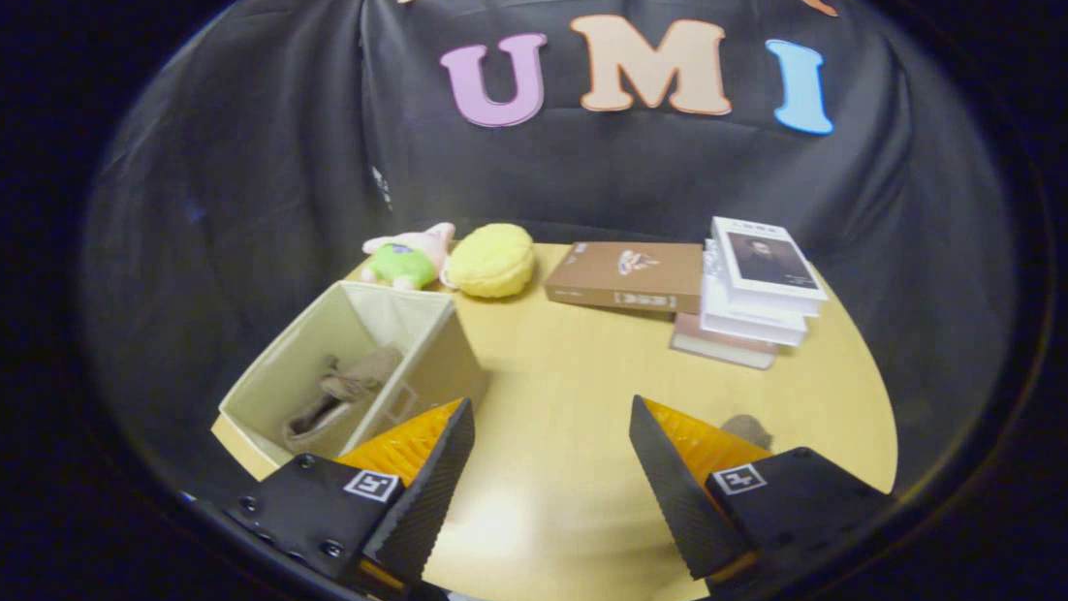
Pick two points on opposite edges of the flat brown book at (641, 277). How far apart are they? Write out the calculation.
Real span ≈ 25.5 cm
Edge pixels: (549, 275), (701, 279)
Span in pixels = √((701 − 549)² + (279 − 275)²) = 152 px
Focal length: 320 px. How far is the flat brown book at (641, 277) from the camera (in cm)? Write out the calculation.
Depth = focal length × real span ÷ span in pixels = 320 × 25.5 ÷ 152 = 53.7 cm
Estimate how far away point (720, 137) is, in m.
0.607
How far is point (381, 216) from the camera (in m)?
0.915
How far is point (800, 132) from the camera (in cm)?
51.5
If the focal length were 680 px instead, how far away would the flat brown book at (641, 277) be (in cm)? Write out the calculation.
Depth = focal length × real span ÷ span in pixels = 680 × 25.5 ÷ 152 = 114.1 cm
